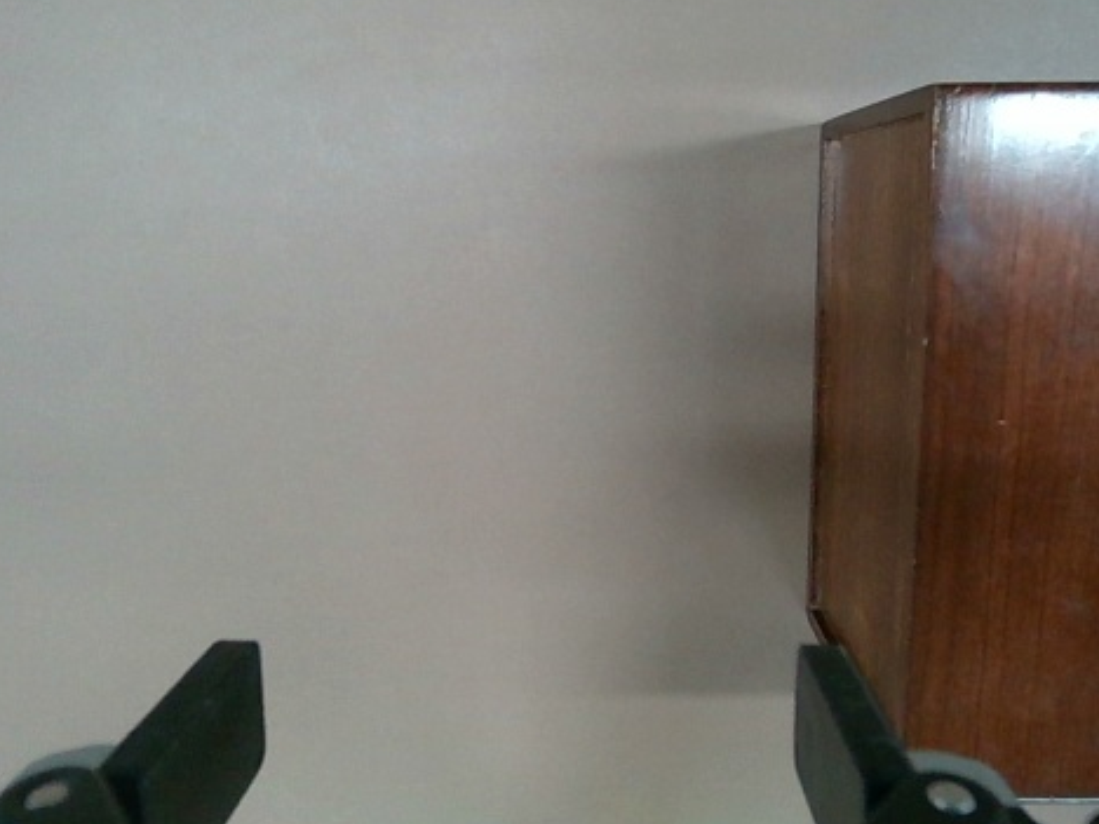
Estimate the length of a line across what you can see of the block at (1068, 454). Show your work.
True size: about 33.8 cm
Opposite edges: (1068, 85), (1068, 794)
Size in pixels = 794 - 85 = 709 px
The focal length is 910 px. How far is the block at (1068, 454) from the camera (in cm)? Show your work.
Depth = focal length * true size / size in pixels = 910 * 33.8 / 709 = 43.4 cm
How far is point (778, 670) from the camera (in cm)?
65.9
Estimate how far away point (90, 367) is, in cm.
63.5
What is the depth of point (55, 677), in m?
0.671
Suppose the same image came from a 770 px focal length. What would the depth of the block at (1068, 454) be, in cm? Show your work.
Depth = focal length * true size / size in pixels = 770 * 33.8 / 709 = 36.7 cm
